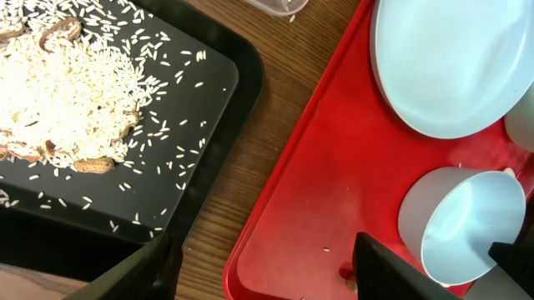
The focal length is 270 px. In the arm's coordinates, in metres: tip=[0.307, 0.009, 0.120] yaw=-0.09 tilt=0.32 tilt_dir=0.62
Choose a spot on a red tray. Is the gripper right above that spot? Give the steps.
Red tray: pixel (356, 157)
Going straight down, the gripper lands at: (230, 163)
Error right in the picture ≈ 0.120 m
Error up in the picture ≈ -0.011 m (measured parallel to the ground, though from here the point appears above the landing spot)
Picture right, in the arm's axes = (cos(yaw), sin(yaw)) = (cos(-0.09), sin(-0.09)) = (0.996, -0.090)
Picture up, in the arm's axes = (-sin(yaw), cos(yaw)) = (0.090, 0.996)
Move = error right × picture right + error up × picture up = 0.120 × (0.996, -0.090) + (-0.011) × (0.090, 0.996) = (0.119, -0.022) m
Target = tip + move = (0.307, 0.009) + (0.119, -0.022) = (0.426, -0.013) m
Length of the move = √(0.119² + (-0.022)²) = 0.121 m
Lined up (within 0.02 m)? 0.121 ≥ 0.02, so no
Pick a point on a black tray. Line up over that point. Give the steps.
Black tray: pixel (63, 244)
Going straight down, the gripper lands at: (230, 163)
Error right in the picture ≈ -0.117 m
Error up in the picture ≈ -0.057 m
Picture right, in the arm's axes = (cos(yaw), sin(yaw)) = (cos(-0.09), sin(-0.09)) = (0.996, -0.090)
Picture up, in the arm's axes = (-sin(yaw), cos(yaw)) = (0.090, 0.996)
Move = error right × picture right + error up × picture up = -0.117 × (0.996, -0.090) + (-0.057) × (0.090, 0.996) = (-0.122, -0.046) m
Target = tip + move = (0.307, 0.009) + (-0.122, -0.046) = (0.185, -0.037) m
Length of the move = √((-0.122)² + (-0.046)²) = 0.130 m
Lined up already (within 0.02 m)? 0.130 ≥ 0.02, so no
